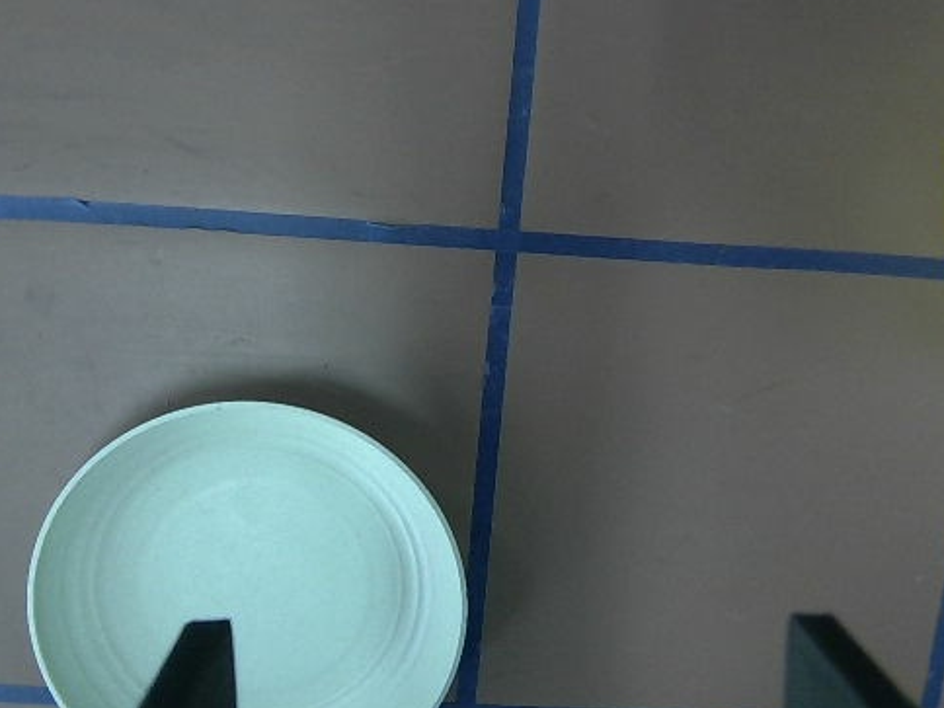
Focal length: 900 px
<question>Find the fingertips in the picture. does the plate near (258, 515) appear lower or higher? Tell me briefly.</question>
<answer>In the picture, the plate near (258, 515) appears higher than the fingertips.</answer>
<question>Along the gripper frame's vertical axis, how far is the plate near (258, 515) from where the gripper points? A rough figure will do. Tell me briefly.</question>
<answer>Move 66 millimeters down.</answer>
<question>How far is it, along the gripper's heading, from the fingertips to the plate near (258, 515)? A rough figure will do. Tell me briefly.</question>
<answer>Estimated 264 millimeters.</answer>
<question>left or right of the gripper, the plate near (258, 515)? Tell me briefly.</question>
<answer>Left, I think.</answer>
